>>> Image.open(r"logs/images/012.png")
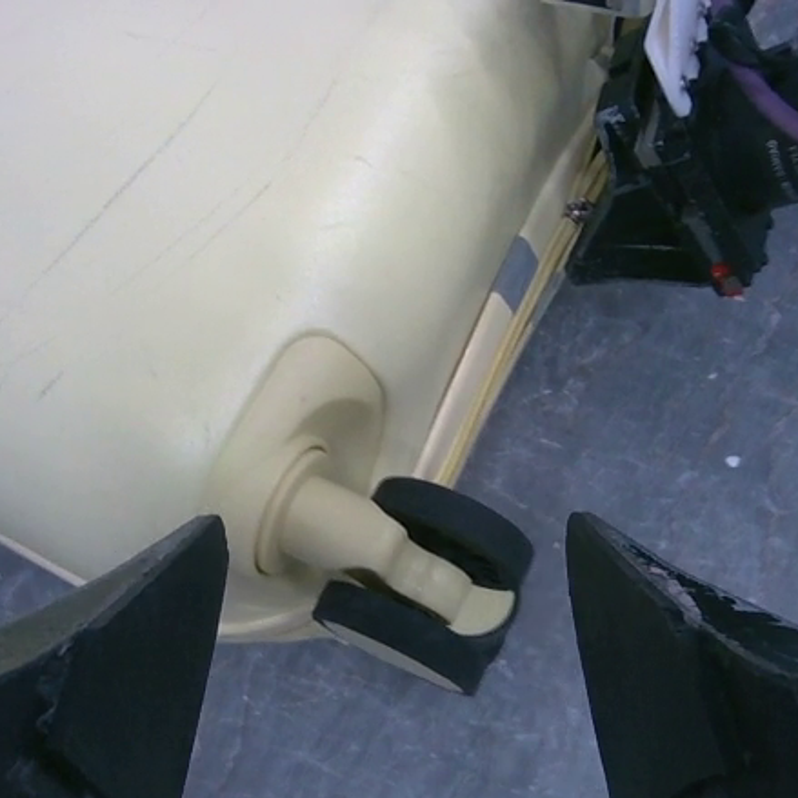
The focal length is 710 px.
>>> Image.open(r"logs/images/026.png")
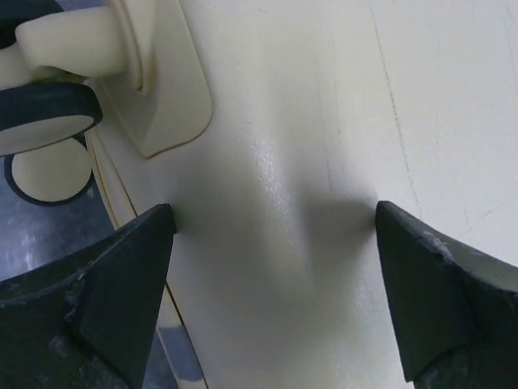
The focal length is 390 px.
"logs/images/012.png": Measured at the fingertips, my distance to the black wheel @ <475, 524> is 6.2 cm.
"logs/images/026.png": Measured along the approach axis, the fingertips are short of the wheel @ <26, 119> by 1.3 cm.
